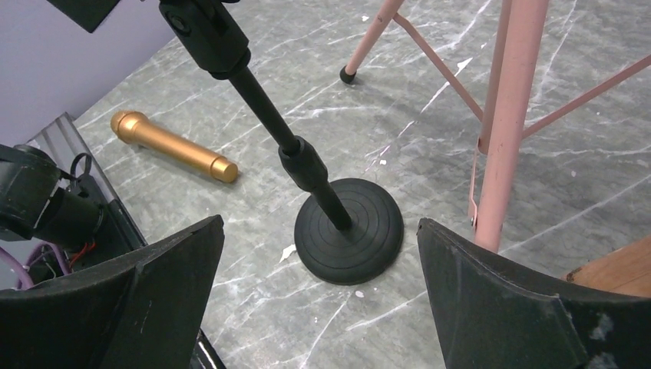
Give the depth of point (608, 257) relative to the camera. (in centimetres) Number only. 25.5
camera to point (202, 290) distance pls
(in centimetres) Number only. 12.6
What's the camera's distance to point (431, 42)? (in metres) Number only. 0.435
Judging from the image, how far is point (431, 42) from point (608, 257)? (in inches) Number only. 12.3
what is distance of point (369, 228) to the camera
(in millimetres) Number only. 319
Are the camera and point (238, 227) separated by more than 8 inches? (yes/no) Yes
